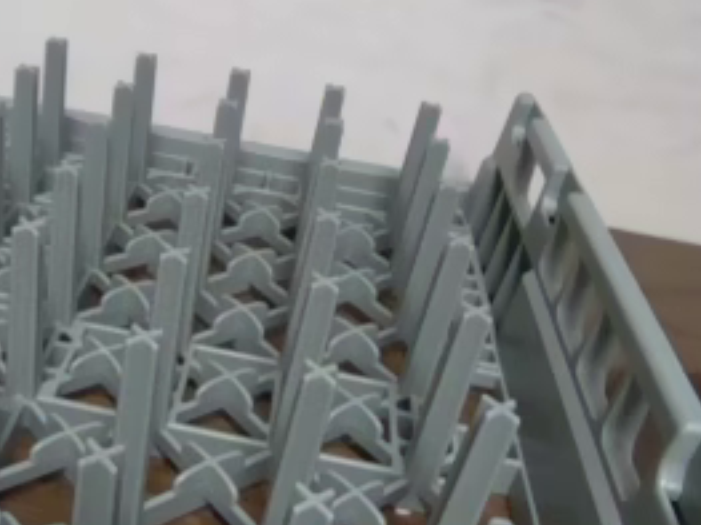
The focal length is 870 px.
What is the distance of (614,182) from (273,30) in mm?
250

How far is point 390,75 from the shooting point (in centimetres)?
59.2

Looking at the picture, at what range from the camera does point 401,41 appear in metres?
0.582

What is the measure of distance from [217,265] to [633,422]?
235mm

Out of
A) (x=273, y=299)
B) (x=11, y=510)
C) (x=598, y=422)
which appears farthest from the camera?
(x=273, y=299)

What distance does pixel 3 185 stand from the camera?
0.454 m

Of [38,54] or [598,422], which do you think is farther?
[38,54]

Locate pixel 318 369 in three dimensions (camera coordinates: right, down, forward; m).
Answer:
(-0.010, 0.031, 0.256)

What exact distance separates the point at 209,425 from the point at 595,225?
0.177 metres

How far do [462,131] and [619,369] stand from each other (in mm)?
317

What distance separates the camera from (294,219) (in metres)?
0.514

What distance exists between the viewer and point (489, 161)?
527 mm

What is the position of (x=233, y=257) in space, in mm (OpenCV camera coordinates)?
(-62, -3, 452)

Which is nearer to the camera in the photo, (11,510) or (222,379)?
(11,510)

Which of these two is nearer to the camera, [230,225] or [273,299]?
[273,299]

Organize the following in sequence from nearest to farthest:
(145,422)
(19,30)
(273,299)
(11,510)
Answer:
(145,422) < (11,510) < (273,299) < (19,30)

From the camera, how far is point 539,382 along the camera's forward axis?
14.71 inches

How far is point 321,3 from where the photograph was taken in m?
0.571

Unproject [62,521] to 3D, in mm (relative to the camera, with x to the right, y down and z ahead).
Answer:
(-101, 91, 289)

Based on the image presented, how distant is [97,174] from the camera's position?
409 mm

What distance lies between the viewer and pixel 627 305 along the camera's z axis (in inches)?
12.75

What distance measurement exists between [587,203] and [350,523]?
0.174 meters

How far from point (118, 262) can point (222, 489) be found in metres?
0.163
